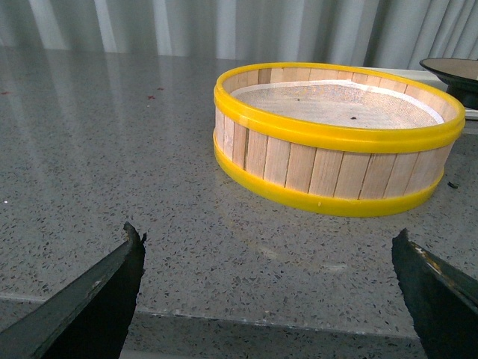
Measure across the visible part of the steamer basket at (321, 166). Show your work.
True span ≈ 18.3 cm
Edge pixels: (215, 123), (447, 155)
Span in the image = sqrt((447 - 215)^2 + (155 - 123)^2) = 234 px
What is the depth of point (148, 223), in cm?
20.6
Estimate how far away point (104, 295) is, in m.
0.07
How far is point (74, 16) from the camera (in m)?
0.73
